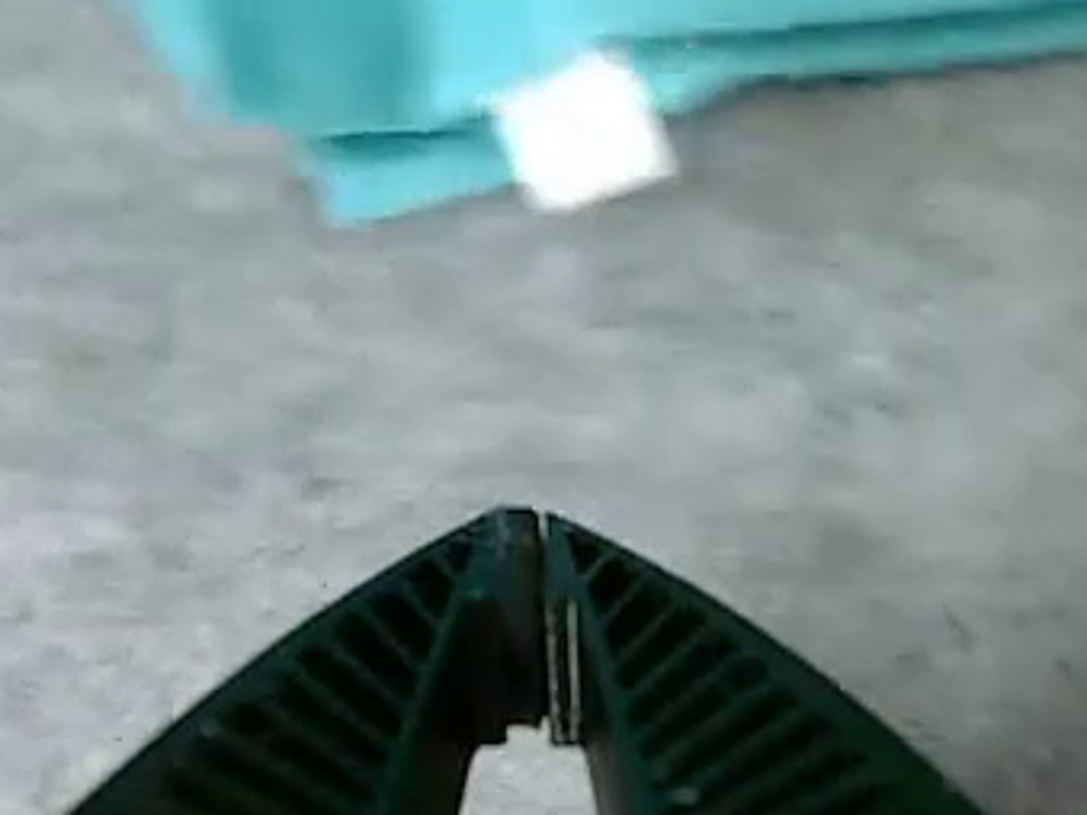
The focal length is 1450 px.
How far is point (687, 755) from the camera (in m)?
0.098
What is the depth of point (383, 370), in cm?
18.0
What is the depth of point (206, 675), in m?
0.197
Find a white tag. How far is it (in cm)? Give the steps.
Pixel: (581, 133)
Opposite edges: (509, 161), (653, 105)
Size in the image = sqrt((653 - 509)**2 + (161 - 105)**2) = 155 px
True size ~ 1.7 cm
Depth = focal length * true size / size in the image = 1450 * 1.7 / 155 = 15.9 cm
